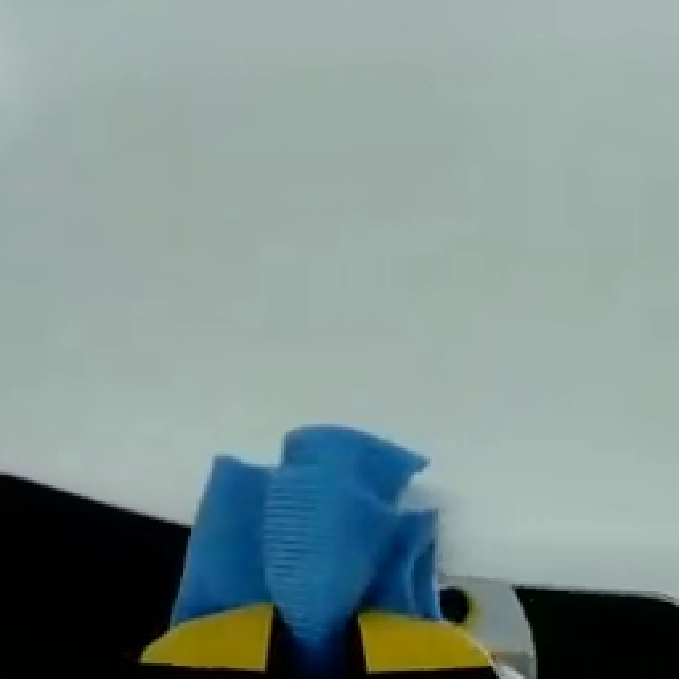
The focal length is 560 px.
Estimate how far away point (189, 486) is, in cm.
16.2
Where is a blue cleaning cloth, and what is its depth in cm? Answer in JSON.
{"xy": [303, 534], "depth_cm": 10.9}
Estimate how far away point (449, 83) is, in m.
0.21
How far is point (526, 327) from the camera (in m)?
0.15
